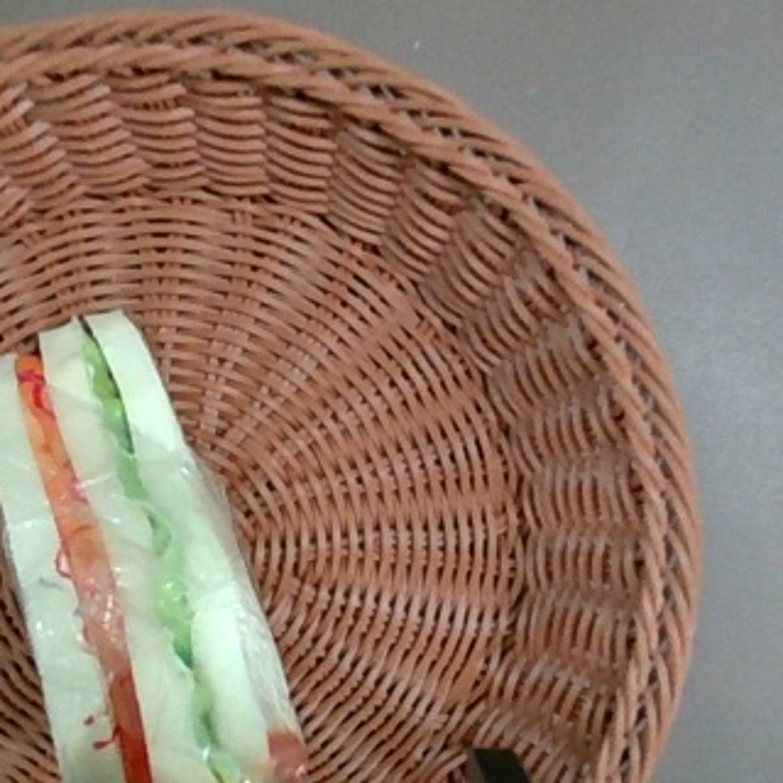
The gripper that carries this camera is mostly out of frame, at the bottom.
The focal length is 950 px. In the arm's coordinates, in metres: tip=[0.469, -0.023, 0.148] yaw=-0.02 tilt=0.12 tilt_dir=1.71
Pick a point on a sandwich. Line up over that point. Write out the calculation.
Sandwich: at (130, 595)
Going straight down, the gripper lands at: (212, 698)
Error right in the picture ≈ -0.019 m
Error up in the picture ≈ 0.020 m
Picture right, in the arm's axes = (cos(yaw), sin(yaw)) = (cos(-0.02), sin(-0.02)) = (1.000, -0.020)
Picture up, in the arm's axes = (-sin(yaw), cos(yaw)) = (0.020, 1.000)
Move = error right × picture right + error up × picture up = -0.019 × (1.000, -0.020) + 0.020 × (0.020, 1.000) = (-0.019, 0.020) m
Goal = tip + move = (0.469, -0.023) + (-0.019, 0.020) = (0.450, -0.003) m
Length of the move = √((-0.019)² + 0.020²) = 0.028 m
Lined up before moving (within 0.02 m)? 0.028 ≥ 0.02, so no
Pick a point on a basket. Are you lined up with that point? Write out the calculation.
Basket: at (505, 353)
Going straight down, the gripper lands at: (212, 698)
Error right in the picture ≈ 0.082 m
Error up in the picture ≈ 0.080 m
Picture right, in the arm's axes = (cos(yaw), sin(yaw)) = (cos(-0.02), sin(-0.02)) = (1.000, -0.020)
Picture up, in the arm's axes = (-sin(yaw), cos(yaw)) = (0.020, 1.000)
Move = error right × picture right + error up × picture up = 0.082 × (1.000, -0.020) + 0.080 × (0.020, 1.000) = (0.084, 0.078) m
Goal = tip + move = (0.469, -0.023) + (0.084, 0.078) = (0.553, 0.055) m
Length of the move = √(0.084² + 0.078²) = 0.115 m
Lined up (within 0.02 m)? 0.115 ≥ 0.02, so no
